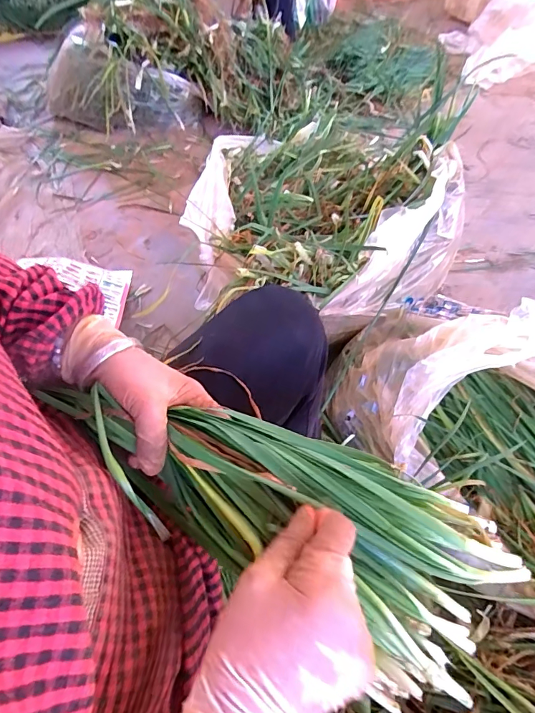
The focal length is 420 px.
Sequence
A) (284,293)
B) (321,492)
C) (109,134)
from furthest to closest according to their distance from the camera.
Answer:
1. (109,134)
2. (284,293)
3. (321,492)

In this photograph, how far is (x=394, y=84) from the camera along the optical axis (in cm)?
178.2

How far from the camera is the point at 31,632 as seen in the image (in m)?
0.17

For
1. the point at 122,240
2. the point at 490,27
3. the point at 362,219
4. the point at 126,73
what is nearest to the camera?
the point at 362,219

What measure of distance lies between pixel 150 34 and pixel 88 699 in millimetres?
1800

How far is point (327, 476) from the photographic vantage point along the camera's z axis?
0.30 meters

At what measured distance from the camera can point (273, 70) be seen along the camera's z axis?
1630 mm

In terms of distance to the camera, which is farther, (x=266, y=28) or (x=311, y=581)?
(x=266, y=28)

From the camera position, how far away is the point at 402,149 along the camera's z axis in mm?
878

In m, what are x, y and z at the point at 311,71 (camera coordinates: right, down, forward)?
(0.179, -1.165, 1.787)

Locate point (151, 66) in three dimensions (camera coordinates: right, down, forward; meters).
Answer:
(-0.398, -0.984, 1.463)

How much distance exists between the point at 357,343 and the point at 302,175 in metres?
0.37

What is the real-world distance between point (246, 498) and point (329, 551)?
91 millimetres

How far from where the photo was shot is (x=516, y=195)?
4.536 ft

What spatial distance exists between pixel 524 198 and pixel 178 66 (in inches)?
49.11

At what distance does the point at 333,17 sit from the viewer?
2.34 m

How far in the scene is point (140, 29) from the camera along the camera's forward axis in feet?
4.58

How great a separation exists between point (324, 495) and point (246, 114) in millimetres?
1719

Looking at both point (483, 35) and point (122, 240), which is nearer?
point (122, 240)

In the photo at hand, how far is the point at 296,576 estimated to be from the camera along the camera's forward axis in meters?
0.22

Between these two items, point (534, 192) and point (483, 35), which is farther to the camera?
point (483, 35)

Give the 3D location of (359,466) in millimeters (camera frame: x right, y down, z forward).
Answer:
(68, 82, 311)

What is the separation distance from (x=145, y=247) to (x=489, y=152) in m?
1.27
